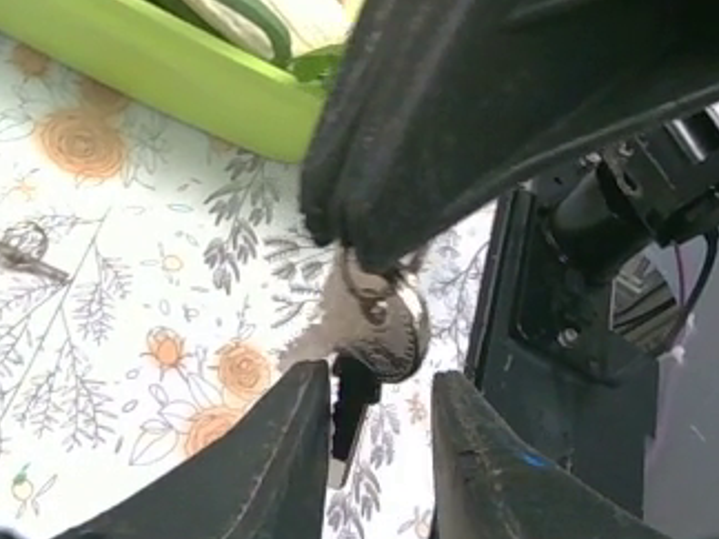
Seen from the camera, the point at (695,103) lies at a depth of 136 millimeters.
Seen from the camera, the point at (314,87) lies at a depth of 421 millimeters.
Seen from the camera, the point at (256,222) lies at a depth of 470 millimeters.
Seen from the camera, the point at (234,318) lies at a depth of 431 millimeters.
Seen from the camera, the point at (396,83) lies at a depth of 110 millimeters.
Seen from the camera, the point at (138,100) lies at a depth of 474 millimeters.
